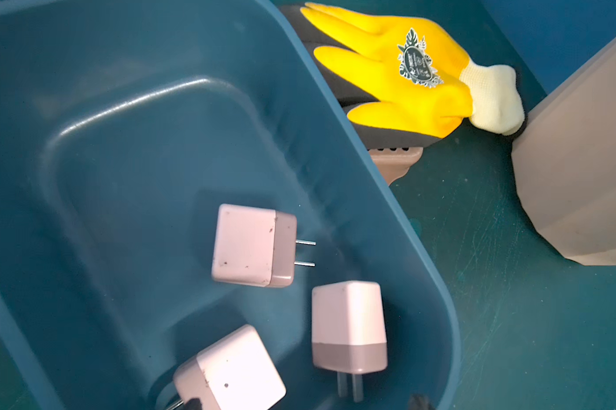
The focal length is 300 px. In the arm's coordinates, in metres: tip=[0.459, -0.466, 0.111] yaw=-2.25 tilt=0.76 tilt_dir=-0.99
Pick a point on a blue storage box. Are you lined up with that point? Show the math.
Blue storage box: pixel (3, 129)
Going straight down, the gripper lands at: (271, 359)
Gap right in the picture ~ -0.131 m
Gap up in the picture ~ 0.101 m
Picture right, in the arm's axes = (cos(yaw), sin(yaw)) = (cos(-2.25), sin(-2.25)) = (-0.628, -0.778)
Picture up, in the arm's axes = (-sin(yaw), cos(yaw)) = (0.778, -0.628)
Move = gap right * picture right + gap up * picture up = -0.131 * (-0.628, -0.778) + 0.101 * (0.778, -0.628) = (0.161, 0.038) m
Goal = tip + move = (0.459, -0.466) + (0.161, 0.038) = (0.620, -0.428) m
Length of the move = sqrt(0.161**2 + 0.038**2) = 0.165 m
Lined up (within 0.02 m)? 0.165 >= 0.02, so no
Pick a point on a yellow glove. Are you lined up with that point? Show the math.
Yellow glove: pixel (391, 66)
Going straight down, the gripper lands at: (271, 359)
Gap right in the picture ~ 0.074 m
Gap up in the picture ~ 0.174 m
Picture right, in the arm's axes = (cos(yaw), sin(yaw)) = (cos(-2.25), sin(-2.25)) = (-0.628, -0.778)
Picture up, in the arm's axes = (-sin(yaw), cos(yaw)) = (0.778, -0.628)
Move = gap right * picture right + gap up * picture up = 0.074 * (-0.628, -0.778) + 0.174 * (0.778, -0.628) = (0.089, -0.167) m
Goal = tip + move = (0.459, -0.466) + (0.089, -0.167) = (0.548, -0.633) m
Length of the move = sqrt(0.089**2 + (-0.167)**2) = 0.189 m
Lined up (within 0.02 m)? 0.189 >= 0.02, so no
